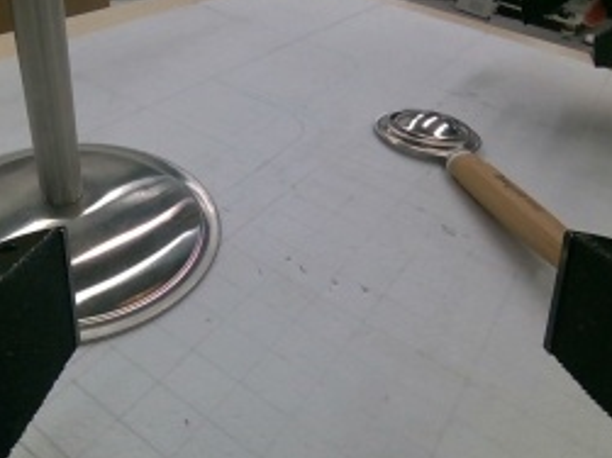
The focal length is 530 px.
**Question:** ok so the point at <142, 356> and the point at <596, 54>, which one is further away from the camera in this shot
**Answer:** the point at <596, 54>

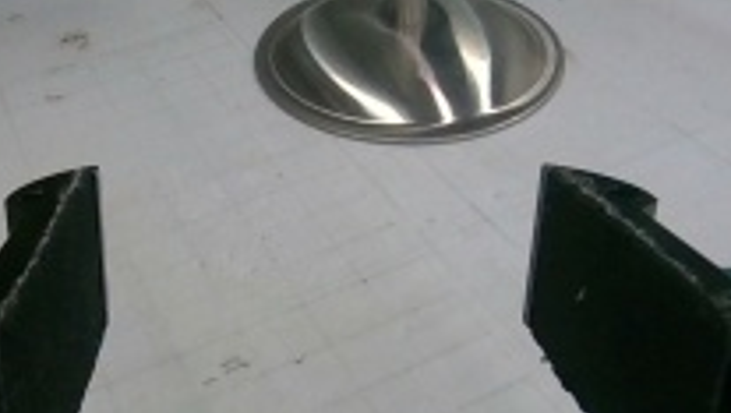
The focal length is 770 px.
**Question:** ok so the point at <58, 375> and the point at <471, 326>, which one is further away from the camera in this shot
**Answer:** the point at <471, 326>

